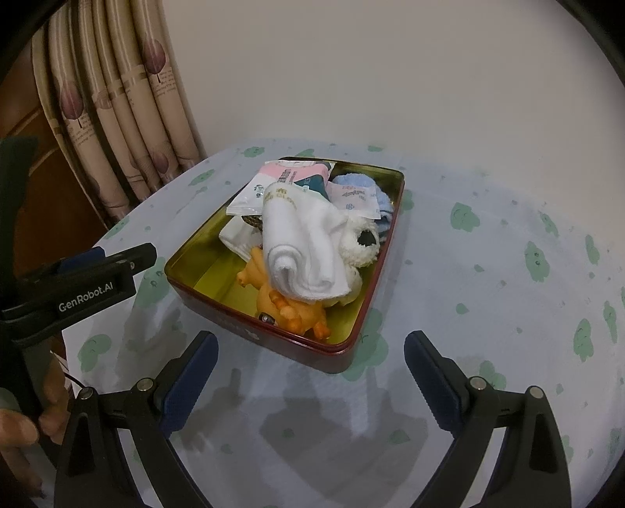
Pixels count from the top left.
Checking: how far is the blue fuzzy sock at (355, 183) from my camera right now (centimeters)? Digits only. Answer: 25.8
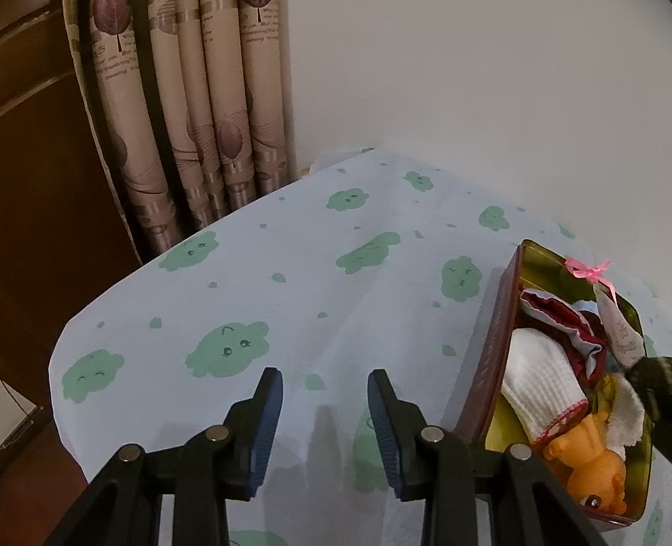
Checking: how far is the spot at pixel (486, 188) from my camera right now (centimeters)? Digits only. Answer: 43.7
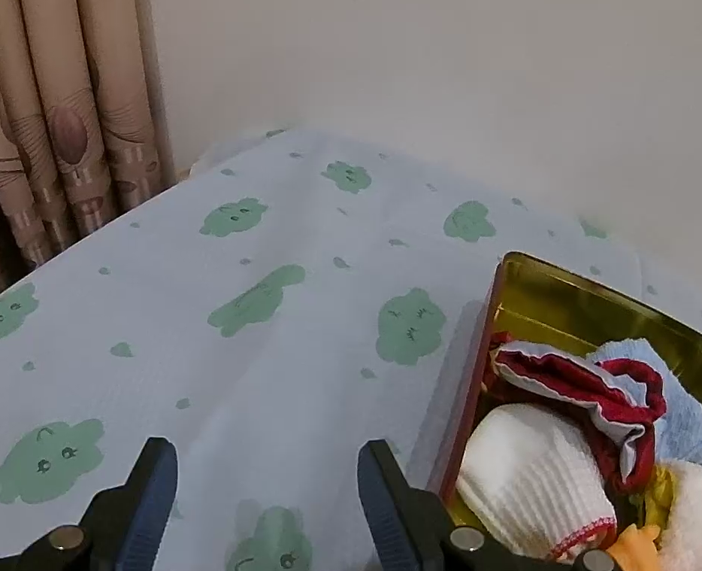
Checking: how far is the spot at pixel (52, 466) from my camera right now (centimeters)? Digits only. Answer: 17.3
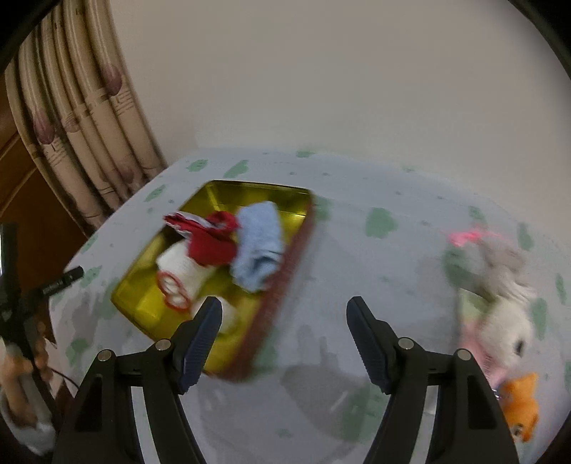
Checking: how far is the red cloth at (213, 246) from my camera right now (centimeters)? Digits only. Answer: 22.5
